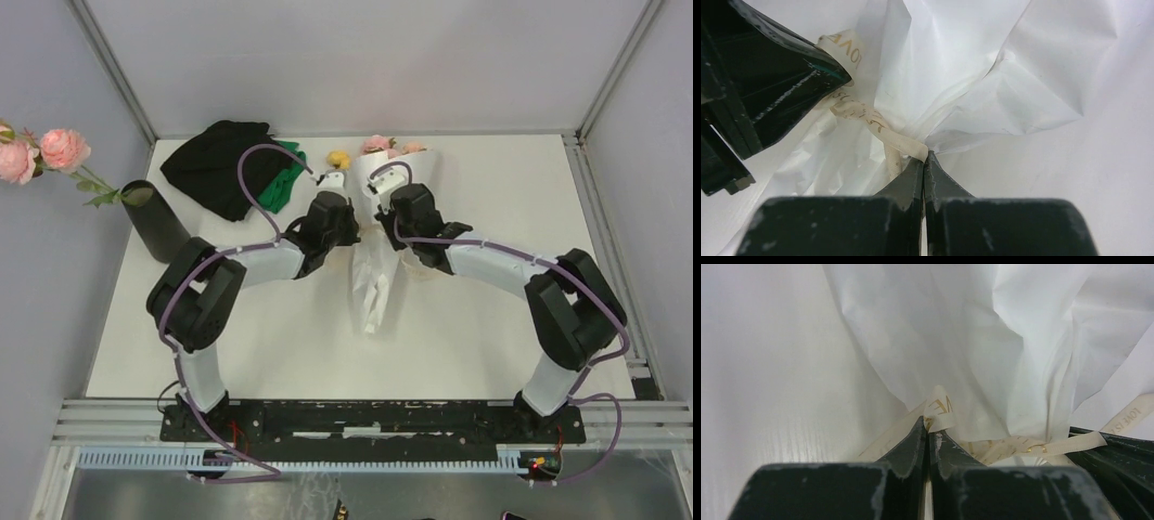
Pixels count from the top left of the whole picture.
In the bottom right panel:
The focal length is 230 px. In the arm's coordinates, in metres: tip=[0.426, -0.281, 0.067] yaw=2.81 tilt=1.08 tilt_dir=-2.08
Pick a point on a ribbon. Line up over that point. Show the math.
Ribbon: pixel (941, 407)
Where the gripper would land: (910, 424)
Error right in the picture ≈ 0.001 m
Error up in the picture ≈ 0.007 m
Picture right, in the arm's axes = (cos(yaw), sin(yaw)) = (cos(2.81), sin(2.81)) = (-0.946, 0.326)
Picture up, in the arm's axes = (-sin(yaw), cos(yaw)) = (-0.326, -0.946)
Move = error right × picture right + error up × picture up = 0.001 × (-0.946, 0.326) + 0.007 × (-0.326, -0.946) = (-0.003, -0.006) m
Target = tip + move = (0.426, -0.281) + (-0.003, -0.006) = (0.423, -0.287) m
Distance to move = √((-0.003)² + (-0.006)²) = 0.007 m
Lined up already (within 0.02 m)? 0.007 < 0.02, so yes
